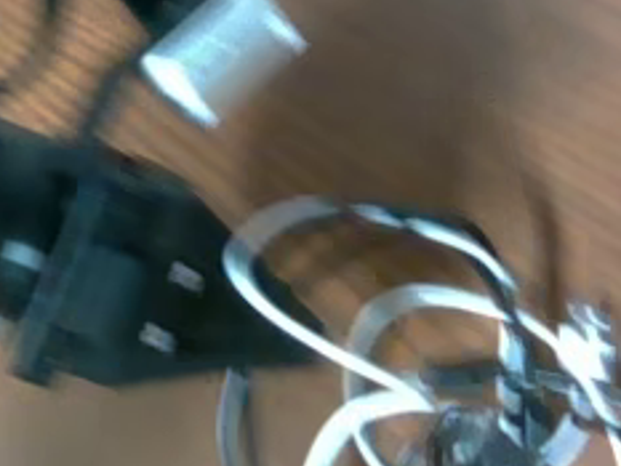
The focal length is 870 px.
### Depth reading at point [518, 318]?
approximately 0.351 m

### What's the distance to point [427, 392] from the camera position?
approximately 0.353 m

### Check which of point [249, 107] and point [577, 392] is farther from the camera.
point [249, 107]

### Can you tell if point [601, 419] is more than 0.7 m away from the camera? True or false?
false

### From the camera, how far is point [350, 275]?
approximately 0.385 m

### Camera distance of point [238, 137]?
approximately 0.434 m

